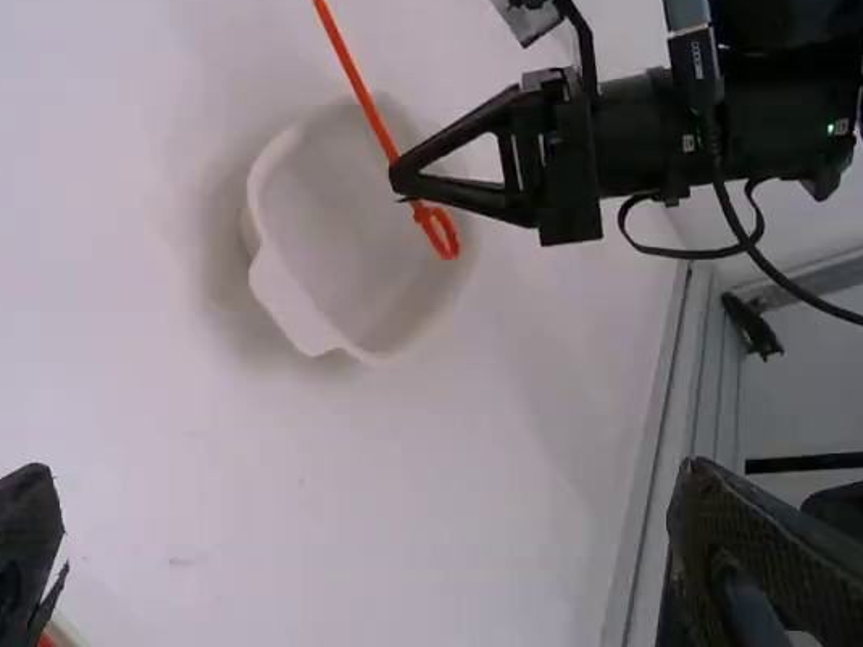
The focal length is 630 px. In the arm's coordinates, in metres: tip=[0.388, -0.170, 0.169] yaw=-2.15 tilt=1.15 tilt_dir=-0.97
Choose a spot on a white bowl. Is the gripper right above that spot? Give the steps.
White bowl: at (352, 279)
Where the gripper would land: (16, 584)
Error right in the image ≈ 0.154 m
Error up in the image ≈ 0.183 m
Image right, in the arm's axes = (cos(yaw), sin(yaw)) = (cos(-2.15), sin(-2.15)) = (-0.547, -0.837)
Image up, in the arm's axes = (-sin(yaw), cos(yaw)) = (0.837, -0.547)
Move = error right * image right + error up * image up = 0.154 * (-0.547, -0.837) + 0.183 * (0.837, -0.547) = (0.069, -0.229) m
Goal = tip + move = (0.388, -0.170) + (0.069, -0.229) = (0.457, -0.399) m
Distance to move = sqrt(0.069^2 + (-0.229)^2) = 0.239 m
Lined up (within 0.02 m)? 0.239 >= 0.02, so no
